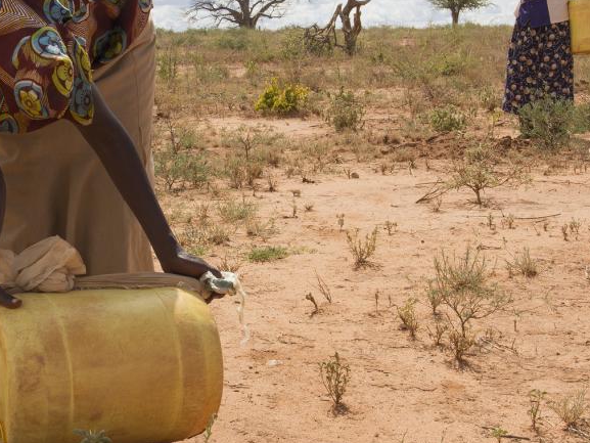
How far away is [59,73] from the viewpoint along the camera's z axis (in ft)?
7.07

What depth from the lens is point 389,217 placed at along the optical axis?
18.3ft

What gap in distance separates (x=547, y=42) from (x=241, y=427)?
17.2 feet

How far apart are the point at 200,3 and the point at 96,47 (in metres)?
38.4

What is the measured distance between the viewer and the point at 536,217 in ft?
17.6

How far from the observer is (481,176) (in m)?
5.81

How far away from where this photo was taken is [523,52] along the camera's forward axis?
7652 millimetres

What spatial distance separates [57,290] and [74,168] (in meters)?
0.48

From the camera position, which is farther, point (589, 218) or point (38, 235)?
point (589, 218)

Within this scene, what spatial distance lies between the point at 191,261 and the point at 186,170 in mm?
4046

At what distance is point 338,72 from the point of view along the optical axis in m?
12.0

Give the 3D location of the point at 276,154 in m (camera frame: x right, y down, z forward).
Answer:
(-0.14, -0.49, 7.34)

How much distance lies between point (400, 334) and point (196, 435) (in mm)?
1306

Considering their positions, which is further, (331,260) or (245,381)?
(331,260)

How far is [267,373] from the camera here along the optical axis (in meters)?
3.46

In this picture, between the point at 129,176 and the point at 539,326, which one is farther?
the point at 539,326

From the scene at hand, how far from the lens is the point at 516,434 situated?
118 inches

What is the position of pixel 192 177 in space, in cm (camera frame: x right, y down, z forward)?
(-67, -29, 647)

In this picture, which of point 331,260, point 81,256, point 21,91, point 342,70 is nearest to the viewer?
point 21,91

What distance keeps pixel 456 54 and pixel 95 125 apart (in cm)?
973

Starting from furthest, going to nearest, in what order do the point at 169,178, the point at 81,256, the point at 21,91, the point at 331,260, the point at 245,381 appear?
the point at 169,178, the point at 331,260, the point at 245,381, the point at 81,256, the point at 21,91

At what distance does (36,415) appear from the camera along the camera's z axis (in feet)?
7.60

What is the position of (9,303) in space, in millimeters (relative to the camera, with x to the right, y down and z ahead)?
(-679, 195, 2324)
